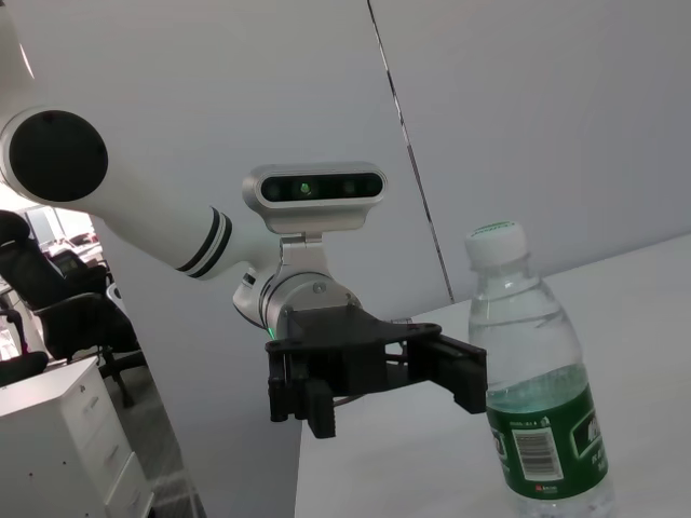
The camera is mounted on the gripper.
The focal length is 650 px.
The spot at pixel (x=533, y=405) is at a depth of 13.5 inches.
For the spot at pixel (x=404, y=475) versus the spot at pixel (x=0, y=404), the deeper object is the spot at pixel (x=0, y=404).
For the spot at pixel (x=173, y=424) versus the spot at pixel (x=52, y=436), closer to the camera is the spot at pixel (x=173, y=424).
